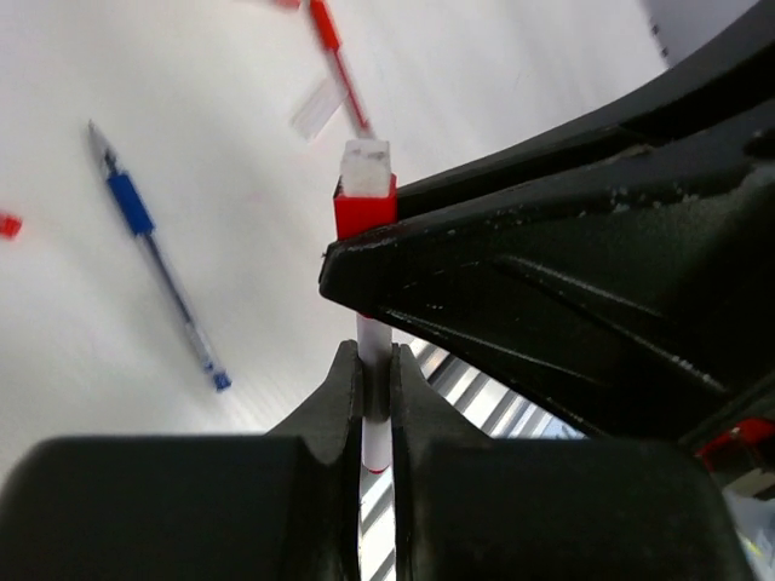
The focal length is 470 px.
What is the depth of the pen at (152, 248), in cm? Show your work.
Real span ~ 13.9 cm
Edge pixels: (90, 123), (223, 389)
Span in the image = sqrt((223 - 90)**2 + (389 - 123)**2) = 297 px
Depth = focal length * real span / span in the image = 470 * 13.9 / 297 = 22.0 cm
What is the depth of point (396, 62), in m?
0.321
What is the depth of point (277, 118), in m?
0.269
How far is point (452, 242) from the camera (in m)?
0.088
